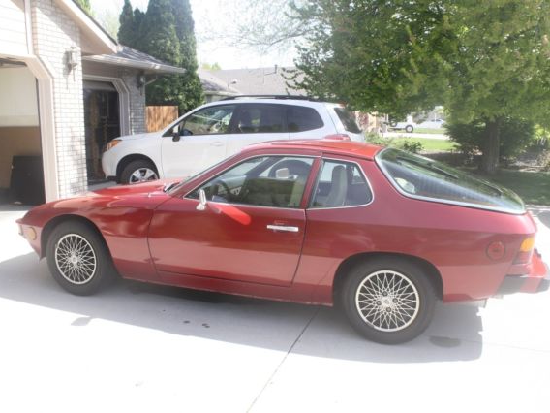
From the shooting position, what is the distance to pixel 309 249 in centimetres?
422

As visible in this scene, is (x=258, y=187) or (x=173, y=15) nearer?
(x=258, y=187)

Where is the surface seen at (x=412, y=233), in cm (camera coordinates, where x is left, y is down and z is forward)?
(-101, 20, 397)

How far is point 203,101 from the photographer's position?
24206mm

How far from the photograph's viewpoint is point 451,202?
4.08 metres

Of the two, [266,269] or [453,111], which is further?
[453,111]

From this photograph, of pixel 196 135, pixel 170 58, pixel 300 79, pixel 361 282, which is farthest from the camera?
pixel 300 79

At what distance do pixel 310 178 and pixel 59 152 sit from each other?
18.6 ft

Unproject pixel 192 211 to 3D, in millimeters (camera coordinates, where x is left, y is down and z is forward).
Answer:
(692, 45, 4553)

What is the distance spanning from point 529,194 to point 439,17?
429 cm

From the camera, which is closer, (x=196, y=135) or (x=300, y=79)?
(x=196, y=135)

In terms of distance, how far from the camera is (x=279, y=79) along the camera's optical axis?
4047 cm

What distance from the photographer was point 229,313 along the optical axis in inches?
188

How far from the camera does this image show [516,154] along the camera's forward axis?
15.8 meters

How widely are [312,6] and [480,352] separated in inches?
418

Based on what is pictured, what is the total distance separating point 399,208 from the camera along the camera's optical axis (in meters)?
4.06

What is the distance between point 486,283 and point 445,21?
26.4ft

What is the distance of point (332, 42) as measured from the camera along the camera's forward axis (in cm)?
1285

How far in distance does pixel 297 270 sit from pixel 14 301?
266 cm

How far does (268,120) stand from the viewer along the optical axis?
30.2 feet

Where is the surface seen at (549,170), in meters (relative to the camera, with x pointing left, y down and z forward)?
(-7.92, -1.05, 15.45)

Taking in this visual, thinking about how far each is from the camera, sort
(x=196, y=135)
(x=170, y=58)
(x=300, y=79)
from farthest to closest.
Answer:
(x=300, y=79) → (x=170, y=58) → (x=196, y=135)

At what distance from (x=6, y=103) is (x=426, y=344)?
8.88 m
